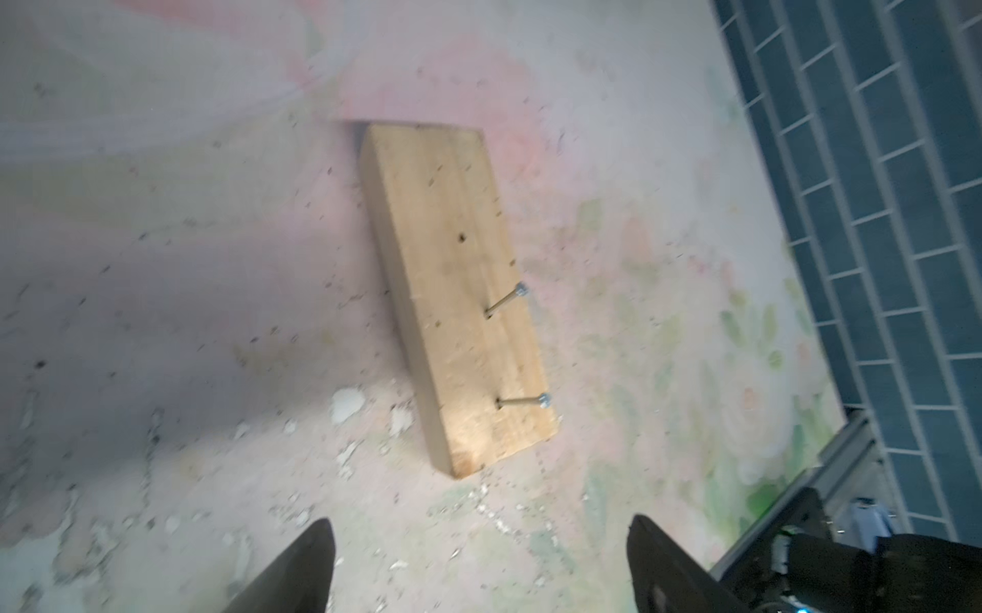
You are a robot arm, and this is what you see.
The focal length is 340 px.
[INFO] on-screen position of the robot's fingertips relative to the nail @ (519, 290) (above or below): below
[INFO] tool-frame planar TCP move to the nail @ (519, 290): right 1.0 in, up 0.4 in
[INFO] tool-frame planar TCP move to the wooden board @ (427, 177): left 1.3 in, up 2.8 in
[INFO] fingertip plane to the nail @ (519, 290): 5.5 in
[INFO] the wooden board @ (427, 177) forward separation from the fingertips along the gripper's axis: 6.6 in
